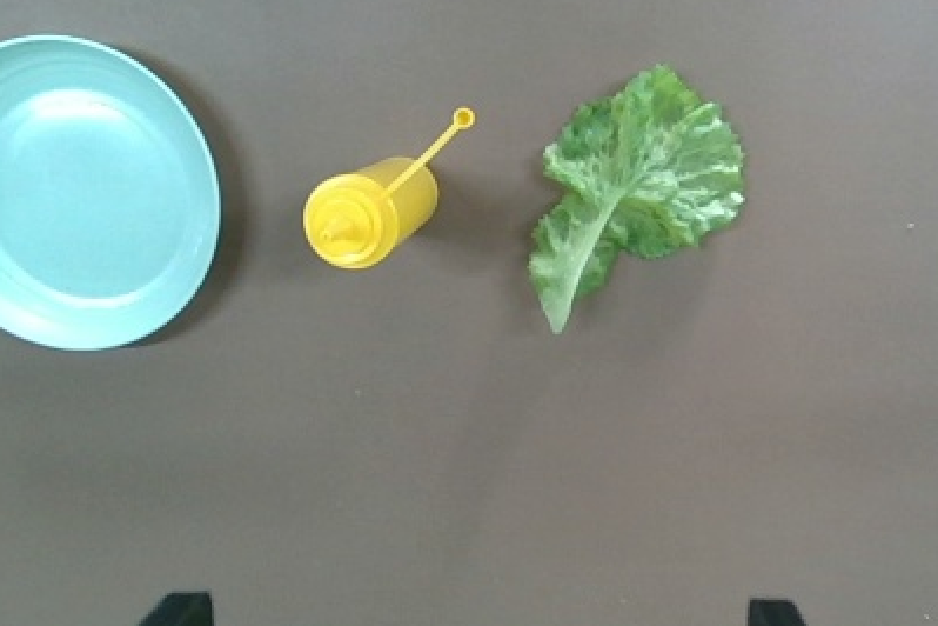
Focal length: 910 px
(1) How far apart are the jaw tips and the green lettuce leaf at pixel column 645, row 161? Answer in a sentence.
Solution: Measured from the fingertips, the green lettuce leaf at pixel column 645, row 161 is 17.0 inches away.
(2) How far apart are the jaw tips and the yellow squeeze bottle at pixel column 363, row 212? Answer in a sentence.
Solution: Measured from the fingertips, the yellow squeeze bottle at pixel column 363, row 212 is 12.0 inches away.
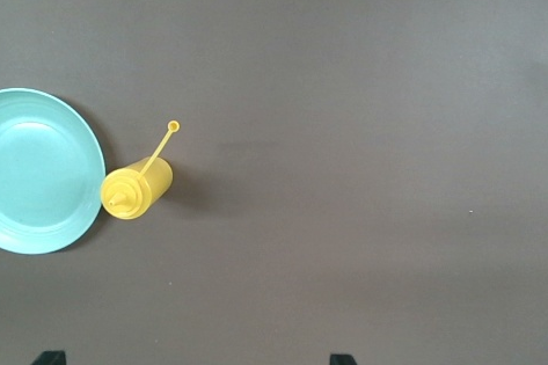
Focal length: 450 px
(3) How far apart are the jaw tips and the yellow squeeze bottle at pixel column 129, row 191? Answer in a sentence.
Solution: Measured from the fingertips, the yellow squeeze bottle at pixel column 129, row 191 is 10.2 inches away.
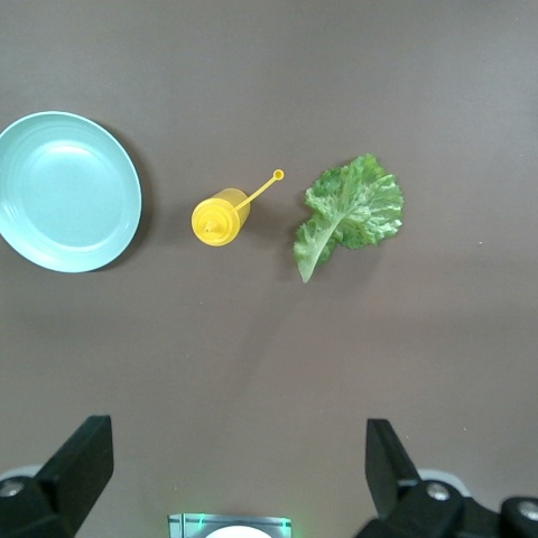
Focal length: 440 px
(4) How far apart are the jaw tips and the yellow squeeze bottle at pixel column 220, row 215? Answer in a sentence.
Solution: Measured from the fingertips, the yellow squeeze bottle at pixel column 220, row 215 is 10.9 inches away.
